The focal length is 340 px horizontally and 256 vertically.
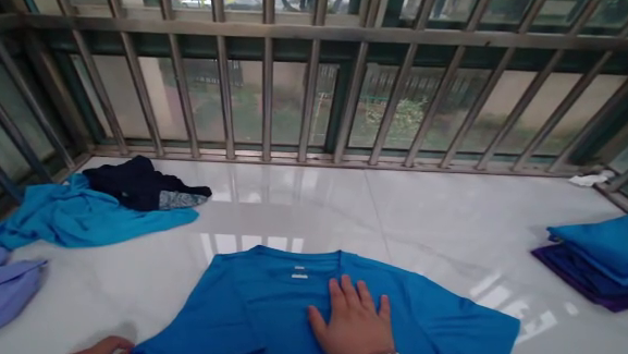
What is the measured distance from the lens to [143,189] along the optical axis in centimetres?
73.6

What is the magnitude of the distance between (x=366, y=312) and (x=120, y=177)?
637mm

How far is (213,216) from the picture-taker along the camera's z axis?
120.2 cm

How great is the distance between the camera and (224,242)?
1321 millimetres

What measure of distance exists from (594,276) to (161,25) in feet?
3.375

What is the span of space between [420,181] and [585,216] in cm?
47.0

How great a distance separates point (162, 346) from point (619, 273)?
781 millimetres

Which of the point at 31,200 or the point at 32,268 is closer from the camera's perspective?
the point at 32,268

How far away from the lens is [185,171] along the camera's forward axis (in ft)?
3.187

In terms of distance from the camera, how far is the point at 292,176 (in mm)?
1036

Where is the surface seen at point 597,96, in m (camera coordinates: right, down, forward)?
(0.753, -0.280, 1.011)

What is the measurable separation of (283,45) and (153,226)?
58.1 centimetres

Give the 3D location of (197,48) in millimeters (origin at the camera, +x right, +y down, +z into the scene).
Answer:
(-267, -381, 772)

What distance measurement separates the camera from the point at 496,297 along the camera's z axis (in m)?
1.457

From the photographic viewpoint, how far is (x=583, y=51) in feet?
2.543

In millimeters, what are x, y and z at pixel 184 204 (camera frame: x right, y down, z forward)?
(-298, 85, 746)

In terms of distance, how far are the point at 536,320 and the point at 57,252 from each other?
1.476 m

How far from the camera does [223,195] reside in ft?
3.605

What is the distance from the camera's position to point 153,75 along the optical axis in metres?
2.078
